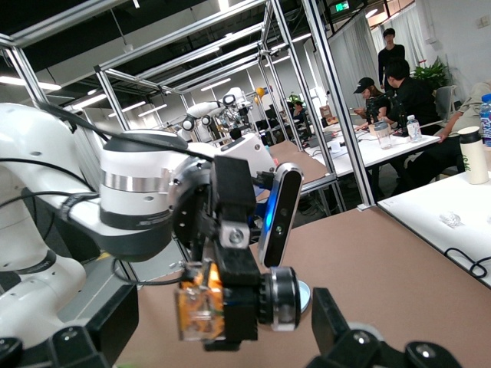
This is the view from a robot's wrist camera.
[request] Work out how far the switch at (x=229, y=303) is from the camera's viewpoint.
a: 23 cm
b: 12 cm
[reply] a
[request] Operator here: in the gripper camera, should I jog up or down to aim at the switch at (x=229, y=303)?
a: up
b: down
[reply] b
